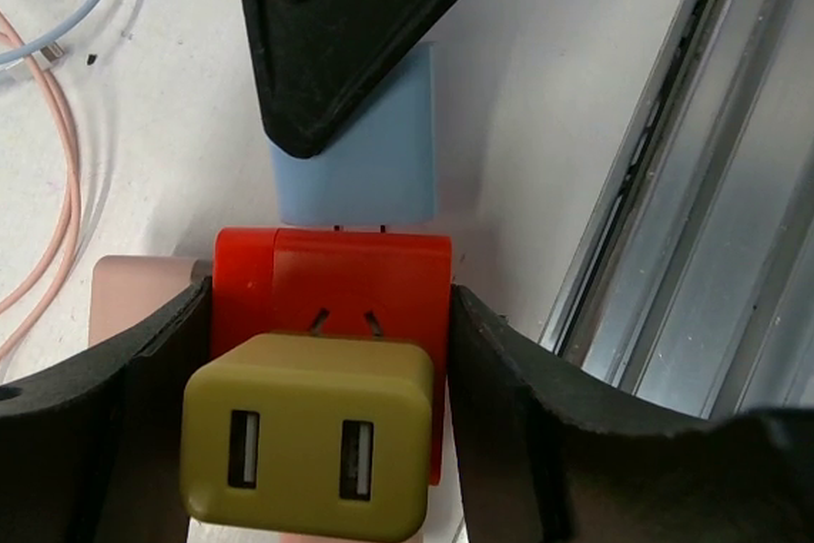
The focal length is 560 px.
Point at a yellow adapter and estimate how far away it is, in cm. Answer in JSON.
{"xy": [308, 428], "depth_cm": 9.0}
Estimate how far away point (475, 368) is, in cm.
10.9
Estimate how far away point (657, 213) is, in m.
0.179
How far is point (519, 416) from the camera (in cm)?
8.0
